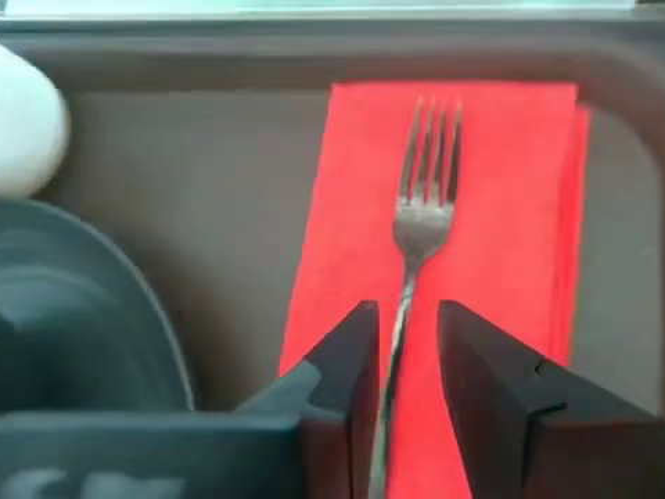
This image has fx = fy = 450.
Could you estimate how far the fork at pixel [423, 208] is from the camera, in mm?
Approx. 188 mm
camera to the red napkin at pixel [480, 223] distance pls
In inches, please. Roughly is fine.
Approx. 7 in
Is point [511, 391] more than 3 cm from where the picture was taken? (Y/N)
Y
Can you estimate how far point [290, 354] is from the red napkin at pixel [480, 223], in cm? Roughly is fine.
Approx. 10 cm
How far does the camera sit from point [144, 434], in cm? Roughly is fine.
Approx. 4 cm
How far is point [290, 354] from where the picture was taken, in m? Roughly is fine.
Approx. 0.20 m
